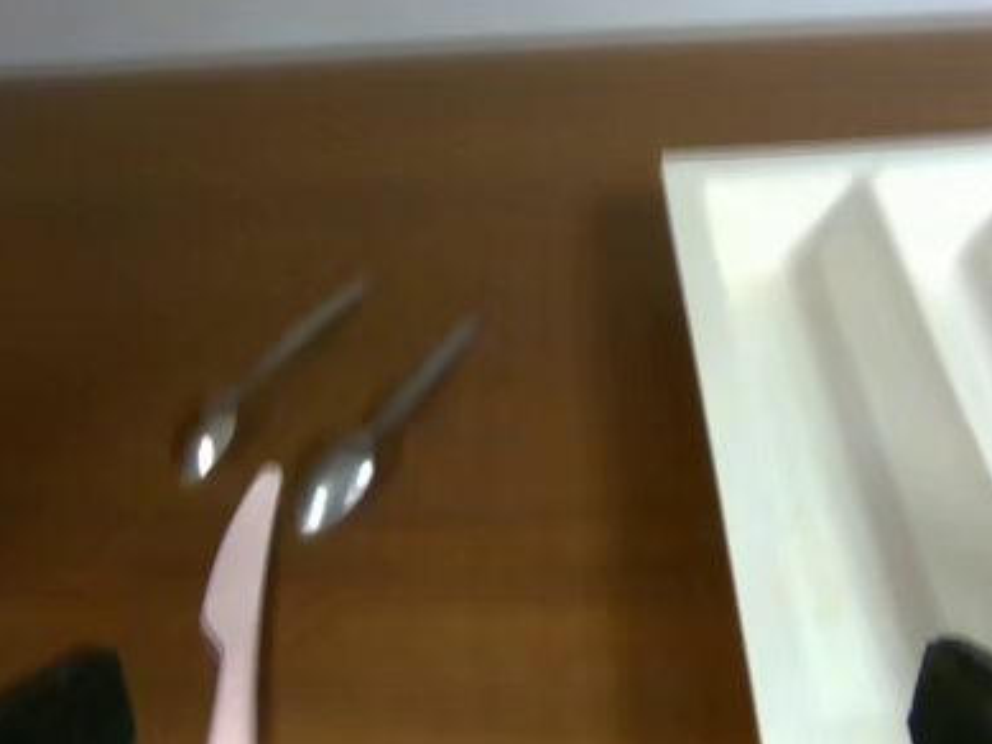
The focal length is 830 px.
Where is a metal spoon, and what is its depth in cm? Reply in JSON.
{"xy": [210, 434], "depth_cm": 37.1}
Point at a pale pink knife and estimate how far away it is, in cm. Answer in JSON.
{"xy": [233, 605], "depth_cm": 31.6}
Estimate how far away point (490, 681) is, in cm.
29.0
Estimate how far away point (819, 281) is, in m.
0.401
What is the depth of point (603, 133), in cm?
50.2
